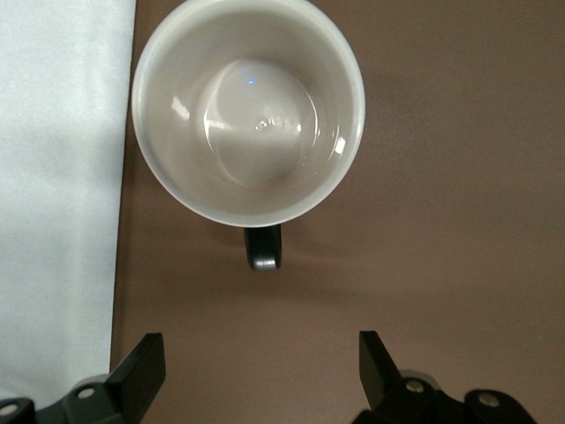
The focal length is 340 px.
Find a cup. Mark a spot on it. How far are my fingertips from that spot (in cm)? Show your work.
Where the fingertips would meet: at (262, 337), depth ≈ 16.4 cm
Cup: at (248, 96), depth ≈ 18.2 cm
Forward = object depth - fingertip depth = 18.2 - 16.4 = 1.8 cm
Right of the fingertips ≈ -0.8 cm
Down from the fingertips ≈ -12.2 cm
Straight-line distance = sqrt(forward^2 + right^2 + down^2) = sqrt(1.8^2 + (-0.8)^2 + (-12.2)^2) = 12.4 cm
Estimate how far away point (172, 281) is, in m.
0.24
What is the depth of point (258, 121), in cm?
18.7
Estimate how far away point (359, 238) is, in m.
0.23
